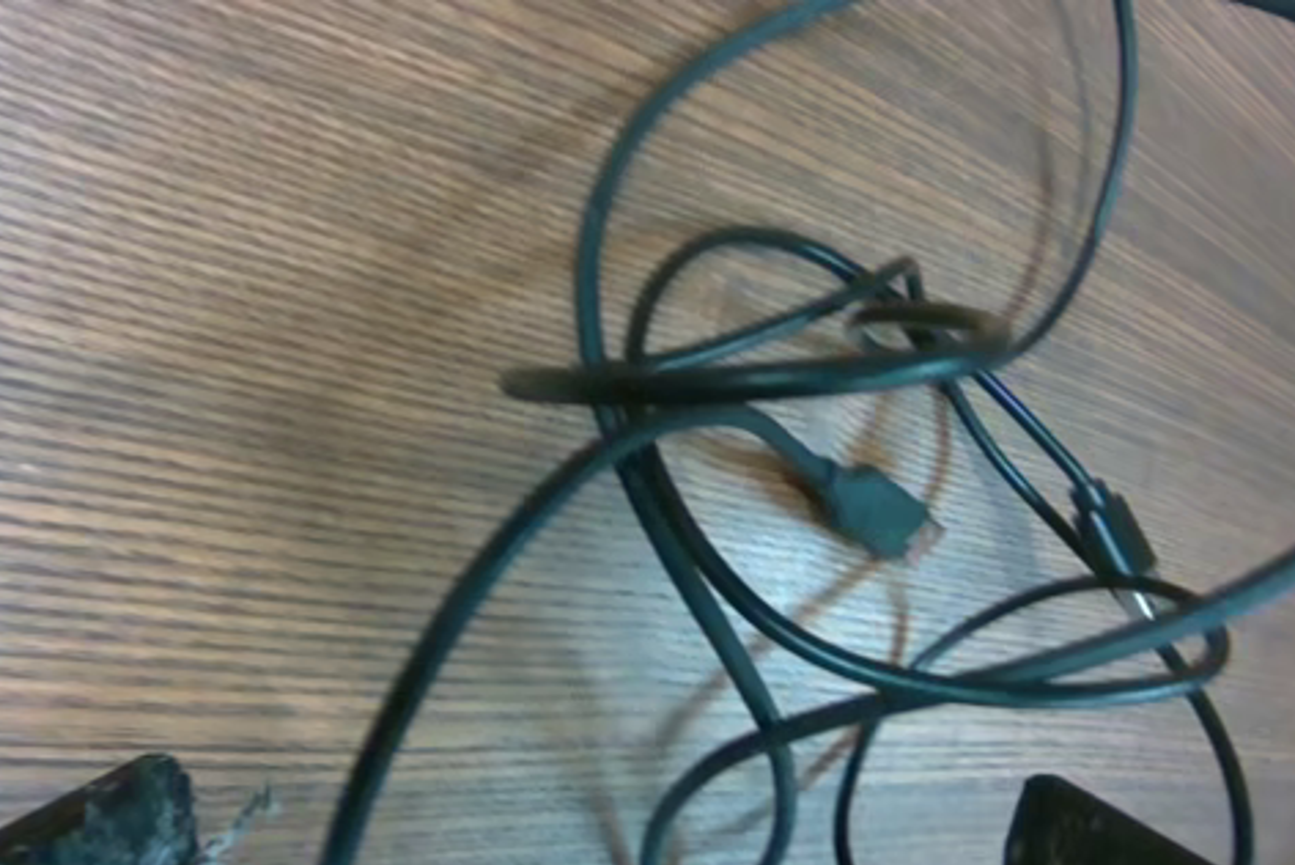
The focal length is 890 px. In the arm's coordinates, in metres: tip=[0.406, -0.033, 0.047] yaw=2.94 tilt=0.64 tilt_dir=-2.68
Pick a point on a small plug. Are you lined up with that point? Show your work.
Small plug: at (871, 509)
Where the gripper would land if it went straight down: (419, 672)
Offset right in the picture ≈ 0.101 m
Offset up in the picture ≈ 0.024 m
Picture right, in the arm's axes = (cos(yaw), sin(yaw)) = (cos(2.94), sin(2.94)) = (-0.980, 0.200)
Picture up, in the arm's axes = (-sin(yaw), cos(yaw)) = (-0.200, -0.980)
Move = offset right × picture right + offset up × picture up = 0.101 × (-0.980, 0.200) + 0.024 × (-0.200, -0.980) = (-0.104, -0.003) m
New position = tip + move = (0.406, -0.033) + (-0.104, -0.003) = (0.302, -0.036) m
Length of the move = √((-0.104)² + (-0.003)²) = 0.104 m
Lined up (within 0.02 m)? 0.104 ≥ 0.02, so no
